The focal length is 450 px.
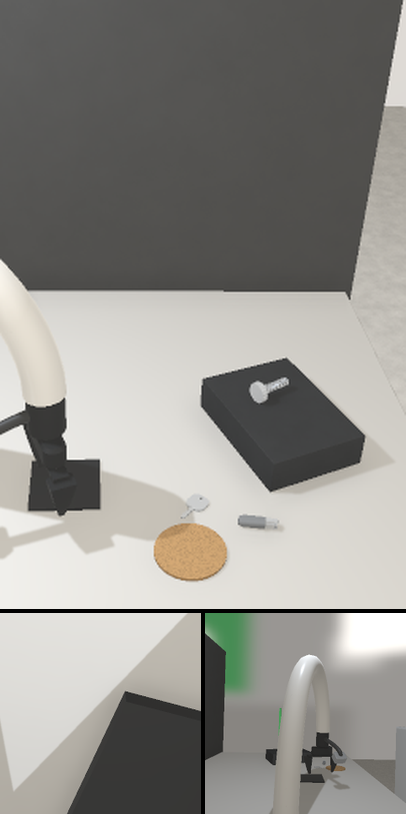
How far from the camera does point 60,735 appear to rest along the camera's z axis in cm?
12.1

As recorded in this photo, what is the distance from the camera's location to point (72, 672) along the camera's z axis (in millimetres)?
108

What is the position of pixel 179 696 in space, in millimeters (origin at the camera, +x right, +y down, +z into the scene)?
(20, -4, 114)

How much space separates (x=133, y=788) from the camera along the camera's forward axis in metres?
0.129

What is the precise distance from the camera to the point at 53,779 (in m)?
0.132

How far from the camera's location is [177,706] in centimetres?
11.5

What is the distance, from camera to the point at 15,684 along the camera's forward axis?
110 mm

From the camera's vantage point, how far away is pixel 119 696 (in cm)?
11.3

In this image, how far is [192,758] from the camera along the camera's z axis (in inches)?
4.79

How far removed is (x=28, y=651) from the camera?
0.104 m

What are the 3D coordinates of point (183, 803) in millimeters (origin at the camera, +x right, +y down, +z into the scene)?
(25, 27, 134)

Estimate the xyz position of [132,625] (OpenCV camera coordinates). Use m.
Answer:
(0.007, -0.020, 0.100)
